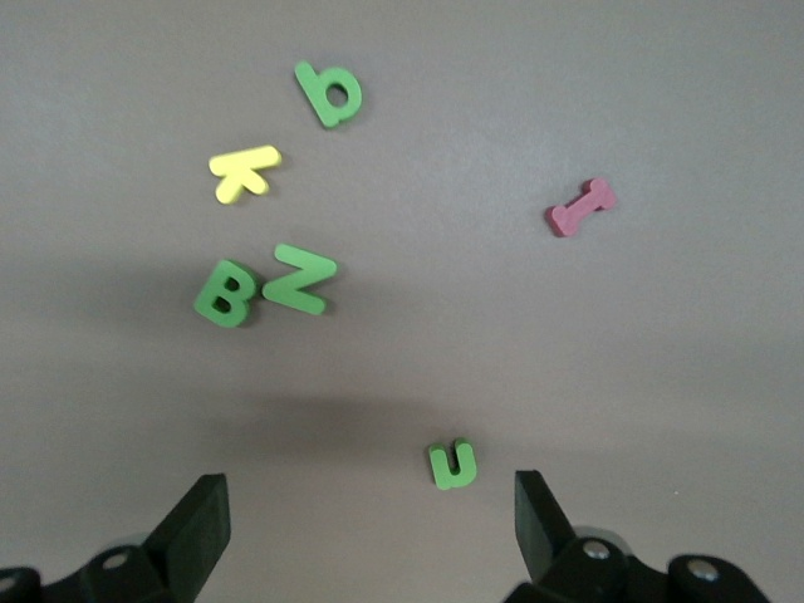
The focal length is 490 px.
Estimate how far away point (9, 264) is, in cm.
24.2
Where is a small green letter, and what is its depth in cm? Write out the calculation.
Position in the image: (314, 82)
Opposite edges: (309, 99), (352, 75)
Apparent span = √((352 − 309)² + (99 − 75)²) = 49 px
True span ≈ 2.3 cm
Distance from the camera = focal length × true span ÷ apparent span = 490 × 2.3 ÷ 49 = 23.0 cm
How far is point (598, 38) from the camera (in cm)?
23.5
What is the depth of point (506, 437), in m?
0.265
